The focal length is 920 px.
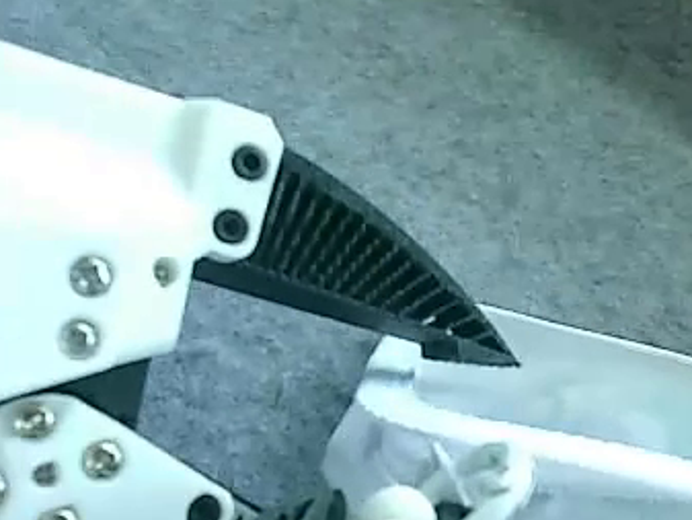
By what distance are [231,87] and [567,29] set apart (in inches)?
7.17

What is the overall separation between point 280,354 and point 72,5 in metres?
0.208

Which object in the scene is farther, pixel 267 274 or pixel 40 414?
pixel 267 274

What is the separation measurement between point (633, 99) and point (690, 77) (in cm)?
4.3

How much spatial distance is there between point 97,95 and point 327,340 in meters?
0.212

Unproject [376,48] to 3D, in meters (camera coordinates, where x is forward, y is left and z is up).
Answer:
(0.452, -0.015, 0.100)

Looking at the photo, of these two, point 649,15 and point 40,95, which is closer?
point 40,95

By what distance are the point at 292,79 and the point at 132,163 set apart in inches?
11.96

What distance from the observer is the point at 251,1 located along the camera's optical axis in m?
0.462

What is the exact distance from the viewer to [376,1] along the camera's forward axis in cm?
47.6

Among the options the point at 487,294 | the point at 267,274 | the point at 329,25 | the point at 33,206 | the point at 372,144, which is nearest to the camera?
the point at 33,206

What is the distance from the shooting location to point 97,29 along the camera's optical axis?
1.417ft

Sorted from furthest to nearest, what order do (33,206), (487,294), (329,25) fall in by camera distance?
(329,25) → (487,294) → (33,206)

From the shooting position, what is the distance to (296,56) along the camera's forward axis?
1.440 feet

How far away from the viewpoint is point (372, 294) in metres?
0.149

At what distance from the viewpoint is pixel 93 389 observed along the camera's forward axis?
0.125 m

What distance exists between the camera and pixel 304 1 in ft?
1.535

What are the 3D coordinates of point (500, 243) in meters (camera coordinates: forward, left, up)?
(0.379, -0.063, 0.007)

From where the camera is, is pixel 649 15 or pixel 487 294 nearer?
pixel 487 294

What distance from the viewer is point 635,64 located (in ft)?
1.550

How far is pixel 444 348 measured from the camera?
16.1 centimetres

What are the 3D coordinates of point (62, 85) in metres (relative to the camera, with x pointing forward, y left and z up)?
(0.129, 0.037, 0.023)

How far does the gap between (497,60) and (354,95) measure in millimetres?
81
